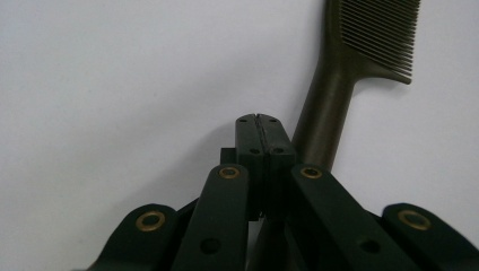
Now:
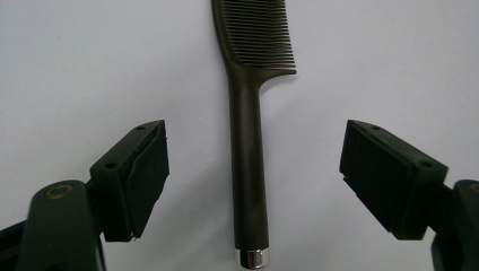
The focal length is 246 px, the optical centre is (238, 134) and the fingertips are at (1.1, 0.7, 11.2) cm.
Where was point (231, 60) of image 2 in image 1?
[332, 35]
